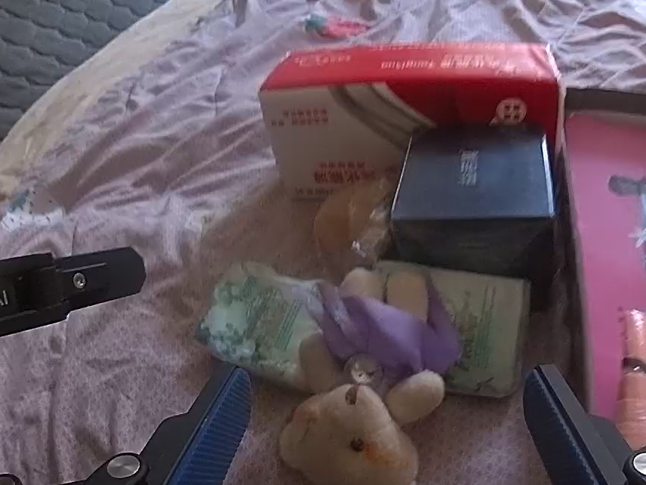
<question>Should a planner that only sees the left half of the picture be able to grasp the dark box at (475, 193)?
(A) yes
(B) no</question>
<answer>(B)</answer>
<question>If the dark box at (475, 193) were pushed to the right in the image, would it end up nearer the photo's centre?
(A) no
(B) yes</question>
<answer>(A)</answer>
